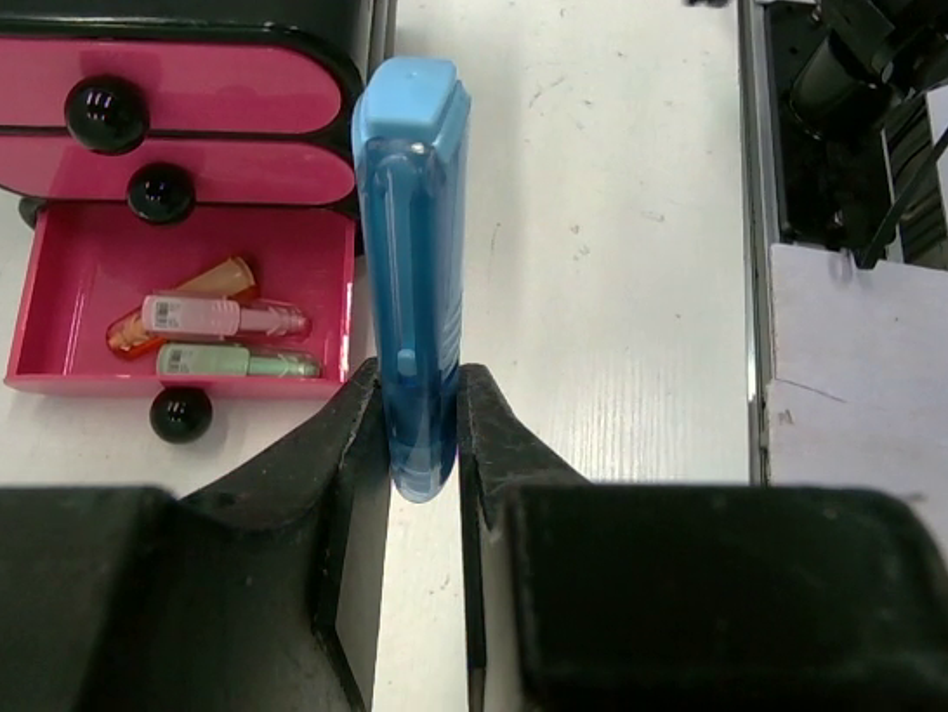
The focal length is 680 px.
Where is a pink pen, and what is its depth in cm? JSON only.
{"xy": [174, 316], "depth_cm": 35.6}
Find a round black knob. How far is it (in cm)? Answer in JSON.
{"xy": [105, 108], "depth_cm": 25.7}
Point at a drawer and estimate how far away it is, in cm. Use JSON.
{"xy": [96, 259], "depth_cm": 39.4}
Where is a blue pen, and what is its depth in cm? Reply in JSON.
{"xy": [414, 108], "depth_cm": 8.2}
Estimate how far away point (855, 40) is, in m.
0.37
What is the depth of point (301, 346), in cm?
37.9
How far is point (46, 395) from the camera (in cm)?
36.3
